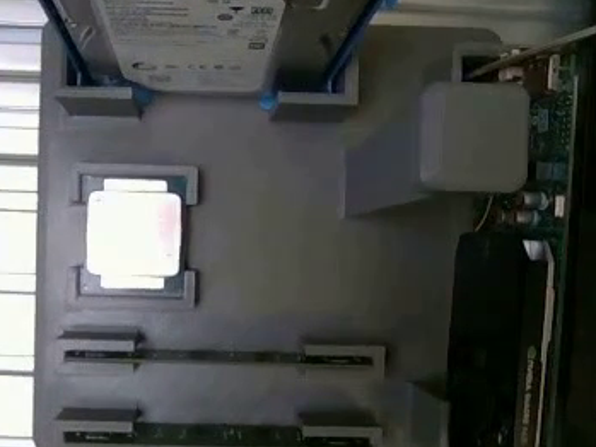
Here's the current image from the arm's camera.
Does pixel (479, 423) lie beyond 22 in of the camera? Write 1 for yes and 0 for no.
0
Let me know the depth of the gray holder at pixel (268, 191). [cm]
The camera is 31.8 cm from the gray holder at pixel (268, 191).
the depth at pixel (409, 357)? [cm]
About 32.2 cm.
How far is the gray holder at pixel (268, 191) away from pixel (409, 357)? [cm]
Somewhere around 10.2 cm.
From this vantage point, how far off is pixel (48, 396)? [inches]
11.8 in from the camera.
